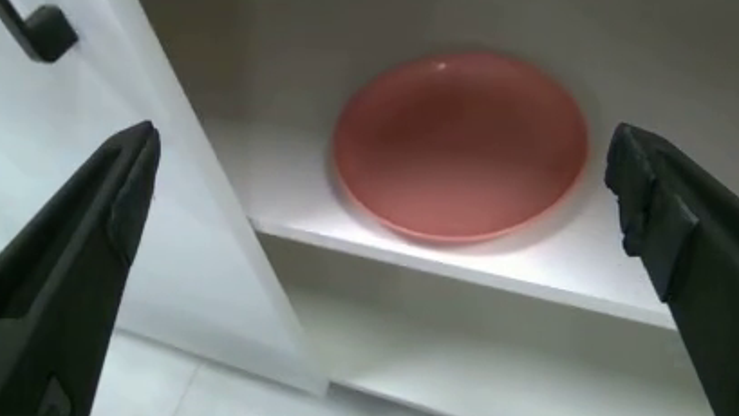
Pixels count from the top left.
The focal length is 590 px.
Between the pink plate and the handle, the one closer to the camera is the handle.
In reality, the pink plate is 6.3 inches wide.
